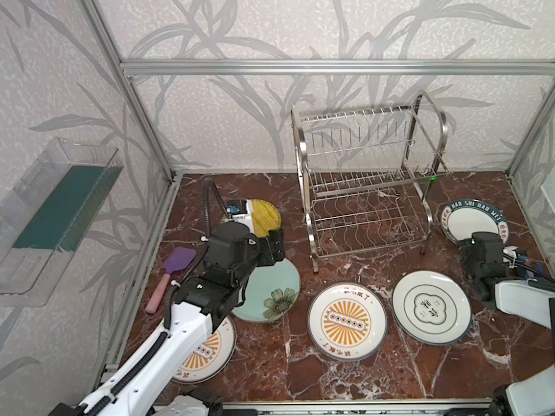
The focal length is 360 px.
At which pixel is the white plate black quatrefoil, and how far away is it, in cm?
(432, 308), 92.8 cm
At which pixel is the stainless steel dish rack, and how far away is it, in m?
(364, 185), 0.762 m
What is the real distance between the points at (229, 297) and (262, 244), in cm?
15.4
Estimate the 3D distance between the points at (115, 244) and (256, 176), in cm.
46.8
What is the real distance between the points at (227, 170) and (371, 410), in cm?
87.4
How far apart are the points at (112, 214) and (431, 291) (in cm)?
88.1
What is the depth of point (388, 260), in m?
1.024
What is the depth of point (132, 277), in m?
1.042
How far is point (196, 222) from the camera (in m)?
1.112
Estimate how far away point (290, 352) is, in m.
0.859
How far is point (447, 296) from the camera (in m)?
0.943
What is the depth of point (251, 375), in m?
0.827
